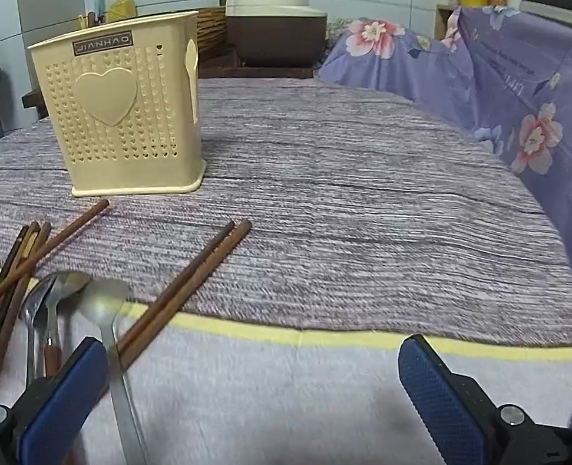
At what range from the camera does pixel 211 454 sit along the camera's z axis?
0.137 meters

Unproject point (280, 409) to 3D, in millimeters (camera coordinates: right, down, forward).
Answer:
(-1, 84, 158)

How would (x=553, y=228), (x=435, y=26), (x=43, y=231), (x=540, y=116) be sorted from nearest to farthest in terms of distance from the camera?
(x=43, y=231) < (x=553, y=228) < (x=540, y=116) < (x=435, y=26)

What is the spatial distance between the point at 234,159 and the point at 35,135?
0.363 meters

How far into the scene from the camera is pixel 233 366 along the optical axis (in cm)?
17.7

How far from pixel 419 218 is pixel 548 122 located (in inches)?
20.76

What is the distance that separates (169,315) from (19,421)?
145 millimetres

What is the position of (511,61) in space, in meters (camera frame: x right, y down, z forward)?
(0.561, -0.412, 0.688)

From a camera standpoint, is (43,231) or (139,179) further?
(139,179)

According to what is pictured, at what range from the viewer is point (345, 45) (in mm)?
761

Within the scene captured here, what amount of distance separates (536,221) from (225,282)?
29.1 centimetres

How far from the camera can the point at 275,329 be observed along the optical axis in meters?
0.199

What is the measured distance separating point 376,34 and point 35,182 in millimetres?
746

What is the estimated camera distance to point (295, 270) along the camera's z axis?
0.781 feet

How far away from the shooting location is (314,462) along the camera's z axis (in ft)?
0.444

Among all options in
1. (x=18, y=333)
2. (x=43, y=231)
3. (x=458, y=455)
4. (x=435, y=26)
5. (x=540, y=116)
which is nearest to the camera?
(x=458, y=455)

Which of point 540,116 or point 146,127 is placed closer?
point 146,127

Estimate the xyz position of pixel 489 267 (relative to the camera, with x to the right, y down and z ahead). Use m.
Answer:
(0.152, 0.026, 0.239)

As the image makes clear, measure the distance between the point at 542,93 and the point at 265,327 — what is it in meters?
0.747

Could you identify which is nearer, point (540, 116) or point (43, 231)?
point (43, 231)

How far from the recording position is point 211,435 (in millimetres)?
145

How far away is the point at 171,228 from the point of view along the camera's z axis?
27.3 cm

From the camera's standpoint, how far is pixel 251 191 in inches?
12.46
